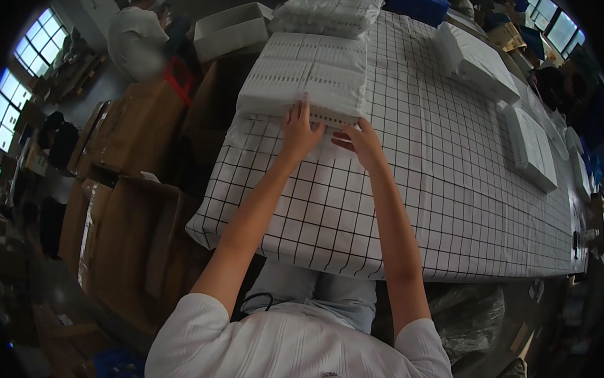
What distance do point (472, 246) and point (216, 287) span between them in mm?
606

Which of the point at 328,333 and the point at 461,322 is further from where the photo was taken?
the point at 461,322

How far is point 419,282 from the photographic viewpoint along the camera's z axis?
1.008 ft

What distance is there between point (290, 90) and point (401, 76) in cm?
40.0

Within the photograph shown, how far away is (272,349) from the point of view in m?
0.195

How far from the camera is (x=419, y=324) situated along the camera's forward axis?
0.232 meters

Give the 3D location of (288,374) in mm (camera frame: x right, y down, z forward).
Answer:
(-14, 193, 160)

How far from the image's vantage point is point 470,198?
461mm

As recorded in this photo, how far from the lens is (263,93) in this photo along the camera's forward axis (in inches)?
19.05

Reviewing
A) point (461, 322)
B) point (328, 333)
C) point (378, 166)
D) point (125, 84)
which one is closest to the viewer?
point (328, 333)

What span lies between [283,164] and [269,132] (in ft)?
0.555

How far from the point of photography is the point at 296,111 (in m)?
0.449

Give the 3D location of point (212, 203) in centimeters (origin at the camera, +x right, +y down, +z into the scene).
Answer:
(-21.6, 3.4, 48.2)

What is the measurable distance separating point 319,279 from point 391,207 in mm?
315

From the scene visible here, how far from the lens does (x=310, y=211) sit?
1.553ft

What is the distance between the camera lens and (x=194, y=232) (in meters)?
0.490

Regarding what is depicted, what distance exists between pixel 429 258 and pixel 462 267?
0.117m

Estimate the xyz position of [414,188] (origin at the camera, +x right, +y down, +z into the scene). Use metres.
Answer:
(0.279, -0.003, 0.477)

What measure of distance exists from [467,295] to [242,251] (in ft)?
2.284

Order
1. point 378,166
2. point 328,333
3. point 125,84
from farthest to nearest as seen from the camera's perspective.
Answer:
point 125,84 → point 378,166 → point 328,333

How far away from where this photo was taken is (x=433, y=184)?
1.571 ft
